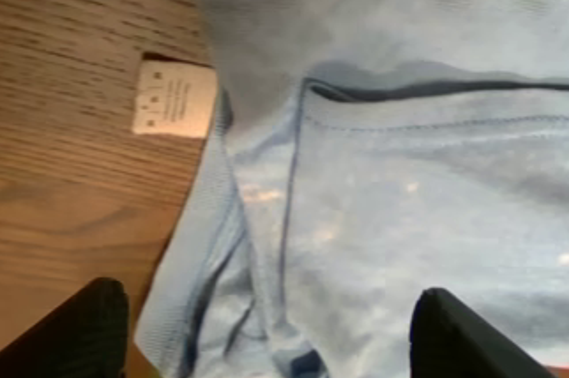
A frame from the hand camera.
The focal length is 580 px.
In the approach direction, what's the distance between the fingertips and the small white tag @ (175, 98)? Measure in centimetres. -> 8.3 cm along the approach axis.
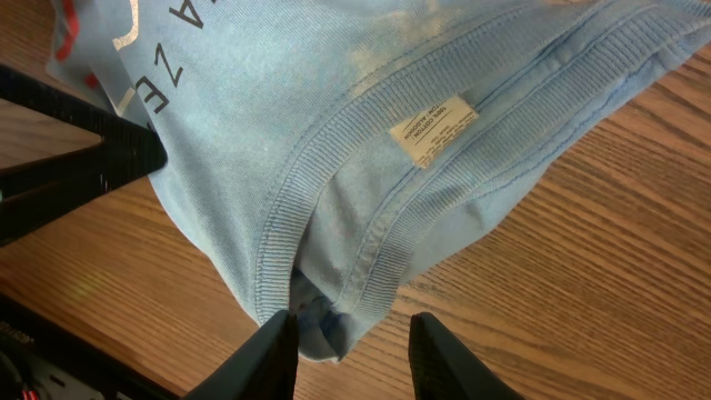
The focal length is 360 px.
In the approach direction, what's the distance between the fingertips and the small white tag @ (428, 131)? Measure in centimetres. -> 5.8 cm along the approach axis.
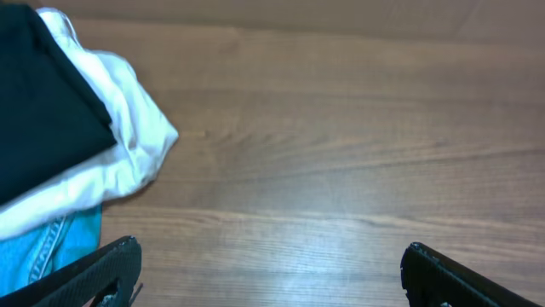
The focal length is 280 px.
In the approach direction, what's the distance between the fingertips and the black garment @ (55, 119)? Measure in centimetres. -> 19.6 cm along the approach axis.
